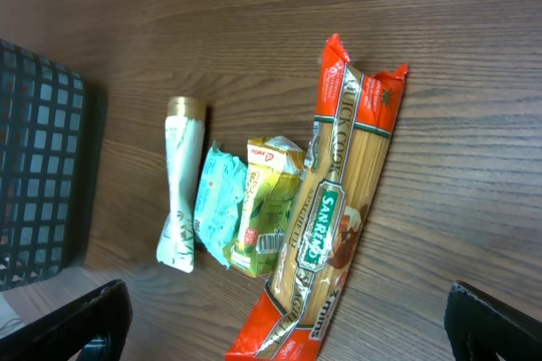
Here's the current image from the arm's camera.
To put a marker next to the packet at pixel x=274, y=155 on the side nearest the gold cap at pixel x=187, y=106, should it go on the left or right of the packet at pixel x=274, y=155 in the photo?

Left.

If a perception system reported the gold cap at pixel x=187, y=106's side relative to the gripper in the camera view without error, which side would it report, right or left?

Left.

